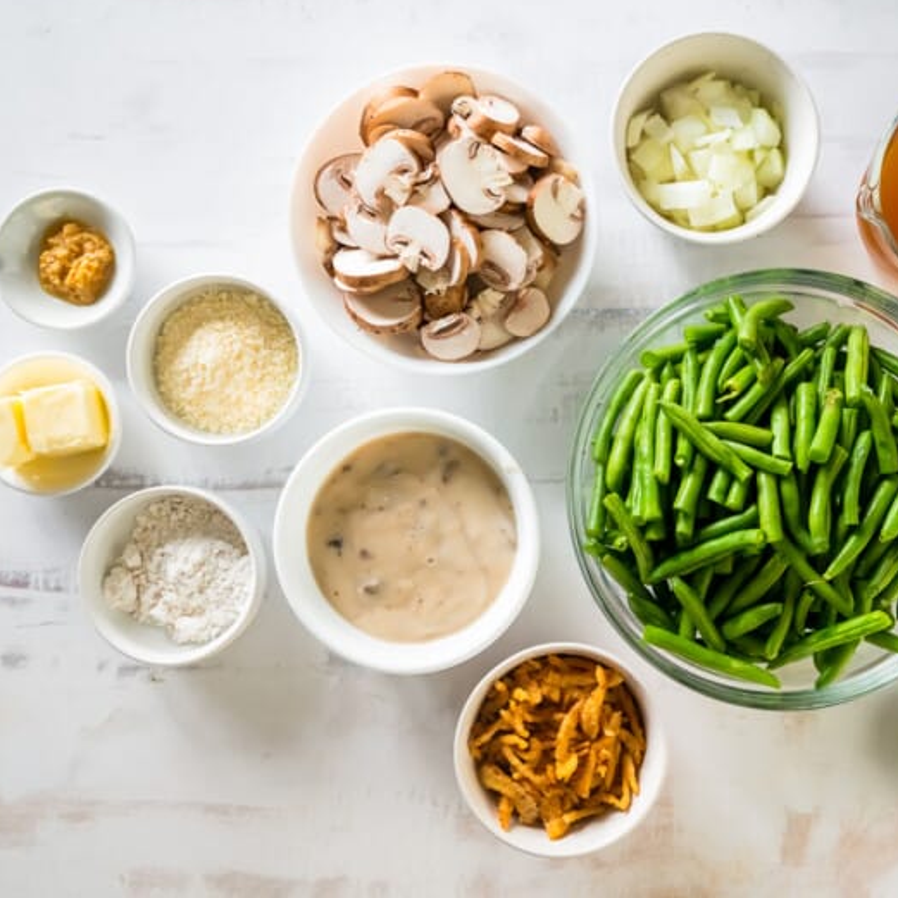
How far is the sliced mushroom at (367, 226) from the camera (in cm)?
61.7
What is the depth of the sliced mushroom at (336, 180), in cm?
63.8
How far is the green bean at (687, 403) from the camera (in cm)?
59.3
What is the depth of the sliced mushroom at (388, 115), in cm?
63.3
